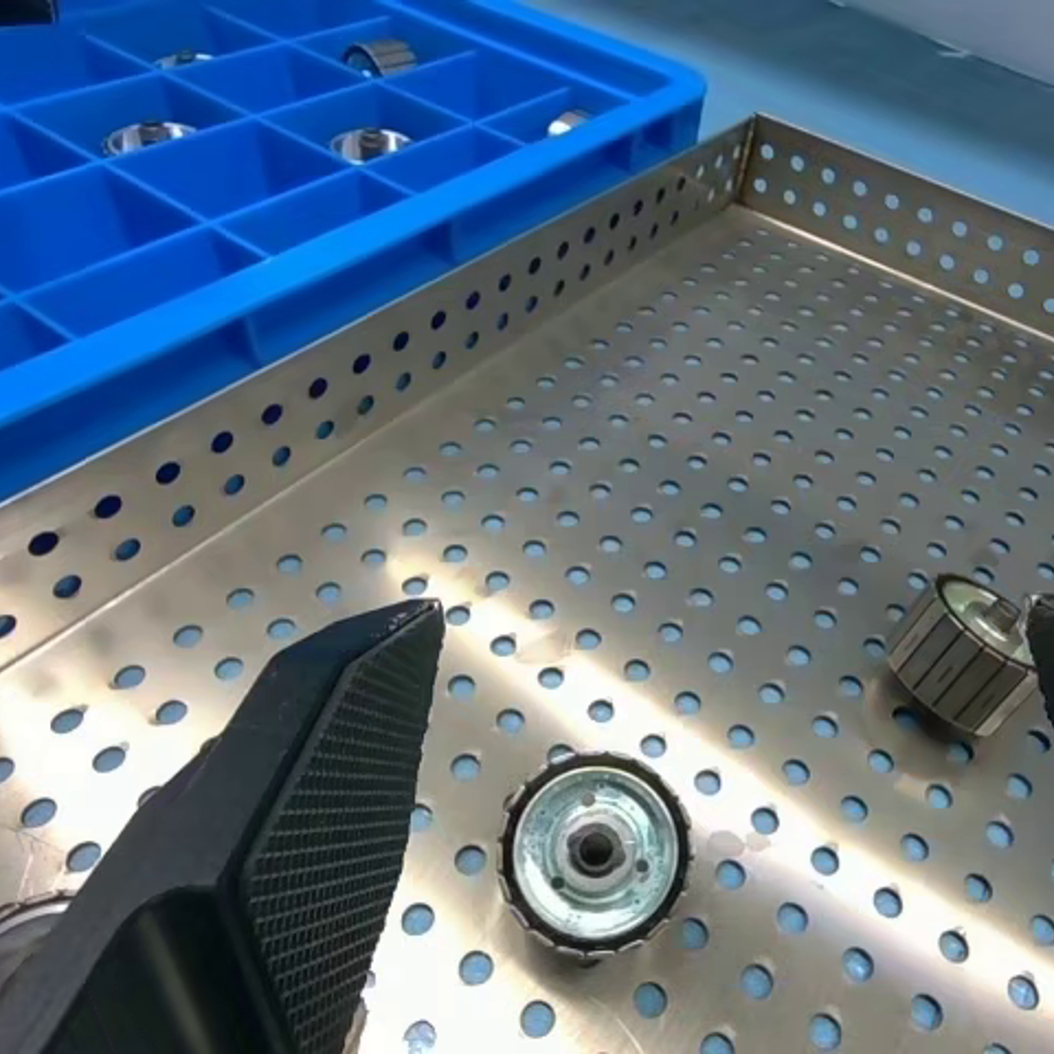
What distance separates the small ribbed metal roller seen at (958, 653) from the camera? About 21.3 centimeters
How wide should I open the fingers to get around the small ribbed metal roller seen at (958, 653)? About 3.5 centimeters
